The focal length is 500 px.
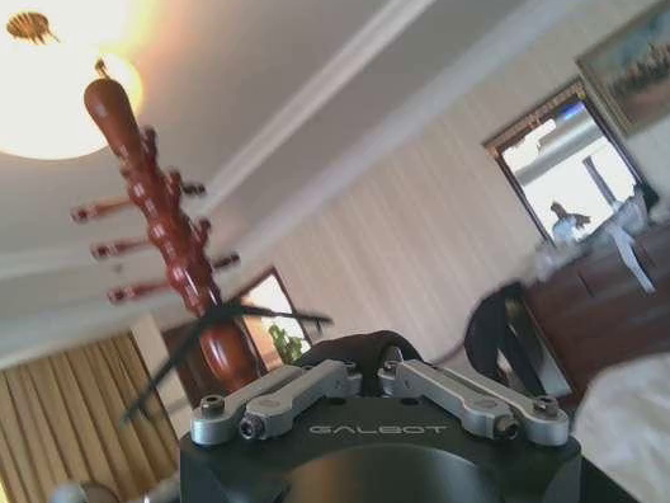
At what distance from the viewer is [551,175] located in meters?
3.315

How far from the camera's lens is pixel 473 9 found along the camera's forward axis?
2984mm

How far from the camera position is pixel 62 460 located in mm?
4428

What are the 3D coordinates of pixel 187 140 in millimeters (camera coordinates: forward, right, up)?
(3019, -904, 680)

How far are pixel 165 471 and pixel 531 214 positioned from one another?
4224mm

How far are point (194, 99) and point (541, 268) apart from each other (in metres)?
2.270

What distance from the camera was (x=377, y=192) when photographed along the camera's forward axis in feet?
13.653

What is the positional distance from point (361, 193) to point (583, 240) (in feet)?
6.167

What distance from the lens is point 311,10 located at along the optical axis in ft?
8.054

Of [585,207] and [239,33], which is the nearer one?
[239,33]

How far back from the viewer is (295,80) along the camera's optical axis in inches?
117.84

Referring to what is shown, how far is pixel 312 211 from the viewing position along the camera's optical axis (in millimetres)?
4580

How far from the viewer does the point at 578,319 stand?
2.951m

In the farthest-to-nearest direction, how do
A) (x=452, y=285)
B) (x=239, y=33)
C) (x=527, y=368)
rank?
1. (x=452, y=285)
2. (x=527, y=368)
3. (x=239, y=33)

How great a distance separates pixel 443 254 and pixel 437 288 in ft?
0.938

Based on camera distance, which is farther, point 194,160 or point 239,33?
point 194,160

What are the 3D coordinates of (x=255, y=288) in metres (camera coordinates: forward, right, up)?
(5.137, -0.817, -0.384)

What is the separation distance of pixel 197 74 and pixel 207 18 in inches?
14.91

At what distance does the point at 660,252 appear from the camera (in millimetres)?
2653

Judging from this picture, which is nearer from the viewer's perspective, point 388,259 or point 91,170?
point 91,170

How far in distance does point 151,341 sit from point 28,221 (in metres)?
2.281

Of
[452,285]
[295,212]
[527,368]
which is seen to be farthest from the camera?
[295,212]

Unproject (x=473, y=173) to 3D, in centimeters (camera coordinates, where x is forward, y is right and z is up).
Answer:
(366.8, 103.0, 58.1)
